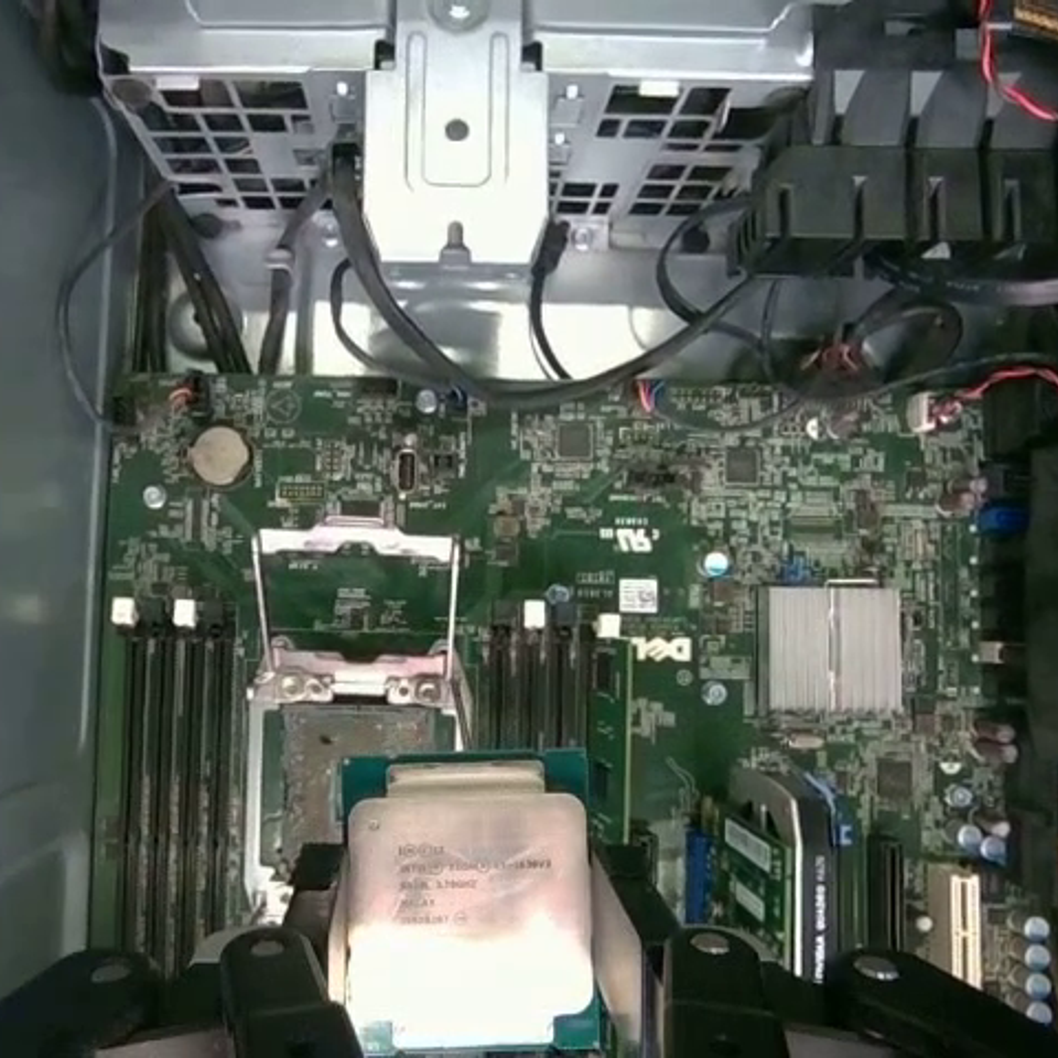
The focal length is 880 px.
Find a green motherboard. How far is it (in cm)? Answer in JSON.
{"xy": [649, 552], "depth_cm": 30.1}
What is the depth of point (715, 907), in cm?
27.5
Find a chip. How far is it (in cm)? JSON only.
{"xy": [574, 435], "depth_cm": 30.4}
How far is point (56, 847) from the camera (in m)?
0.277
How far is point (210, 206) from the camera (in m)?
0.315
